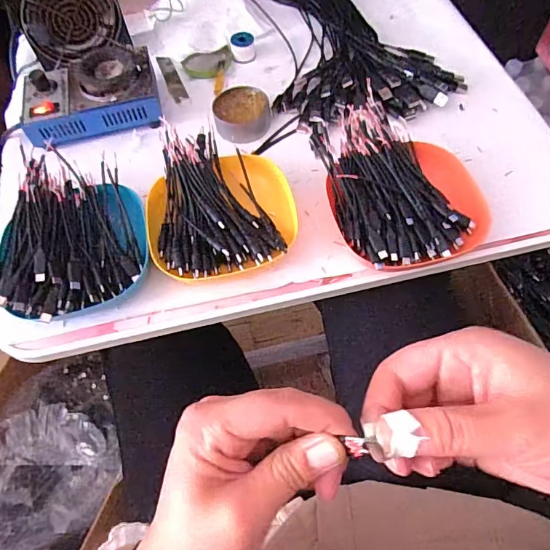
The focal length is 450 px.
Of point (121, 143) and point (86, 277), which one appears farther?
point (121, 143)

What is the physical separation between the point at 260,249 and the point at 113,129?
9.69 inches

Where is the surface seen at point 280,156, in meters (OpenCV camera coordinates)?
(0.006, -0.131, 0.501)

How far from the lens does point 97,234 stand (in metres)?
0.43

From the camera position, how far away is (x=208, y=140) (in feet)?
1.51

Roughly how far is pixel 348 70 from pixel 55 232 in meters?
0.37

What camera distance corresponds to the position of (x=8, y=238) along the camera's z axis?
1.357 ft

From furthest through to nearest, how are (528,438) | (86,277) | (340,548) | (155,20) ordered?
1. (155,20)
2. (86,277)
3. (340,548)
4. (528,438)

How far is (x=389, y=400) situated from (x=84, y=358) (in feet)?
2.32

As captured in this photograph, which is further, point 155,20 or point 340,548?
point 155,20

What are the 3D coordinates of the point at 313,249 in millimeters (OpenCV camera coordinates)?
(37, -24, 433)

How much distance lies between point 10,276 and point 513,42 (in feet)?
3.45

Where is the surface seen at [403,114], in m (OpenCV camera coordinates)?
(0.142, -0.178, 0.500)

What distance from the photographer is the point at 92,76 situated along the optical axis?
50.1 centimetres

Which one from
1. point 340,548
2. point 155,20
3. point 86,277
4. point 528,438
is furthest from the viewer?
point 155,20

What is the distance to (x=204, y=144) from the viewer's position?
1.501 ft

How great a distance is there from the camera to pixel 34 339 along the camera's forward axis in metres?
0.41

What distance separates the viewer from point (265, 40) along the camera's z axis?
59.0cm

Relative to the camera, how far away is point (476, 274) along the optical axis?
640 mm

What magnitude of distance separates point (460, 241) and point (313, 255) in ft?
0.44

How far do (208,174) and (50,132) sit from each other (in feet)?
0.64

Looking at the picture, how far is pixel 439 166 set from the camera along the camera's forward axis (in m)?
0.44

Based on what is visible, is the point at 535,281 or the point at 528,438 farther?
the point at 535,281
